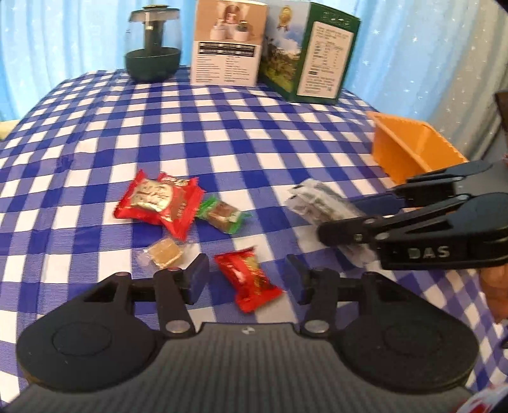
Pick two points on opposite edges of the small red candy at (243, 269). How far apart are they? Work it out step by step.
Real span ≈ 4.3 cm
Edge pixels: (233, 251), (263, 304)
Span in pixels = √((263 - 233)² + (304 - 251)²) = 61 px
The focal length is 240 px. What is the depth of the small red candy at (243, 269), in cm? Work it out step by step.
Depth = focal length · real span / span in pixels = 240 · 4.3 / 61 = 16.9 cm
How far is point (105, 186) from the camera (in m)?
0.21
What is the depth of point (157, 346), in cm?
5.2
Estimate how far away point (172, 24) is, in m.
0.38
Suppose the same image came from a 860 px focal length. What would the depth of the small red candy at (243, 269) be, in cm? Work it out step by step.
Depth = focal length · real span / span in pixels = 860 · 4.3 / 61 = 60.6 cm
